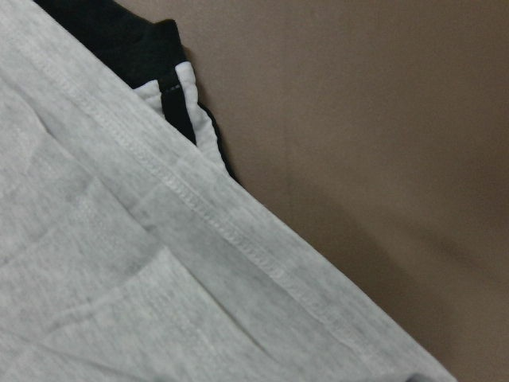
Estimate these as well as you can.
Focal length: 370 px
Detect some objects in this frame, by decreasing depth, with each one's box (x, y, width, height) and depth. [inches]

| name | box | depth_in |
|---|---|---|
| black and white garment | [35, 0, 200, 178] | 6.6 |
| light gray shirt | [0, 0, 455, 382] | 6.4 |

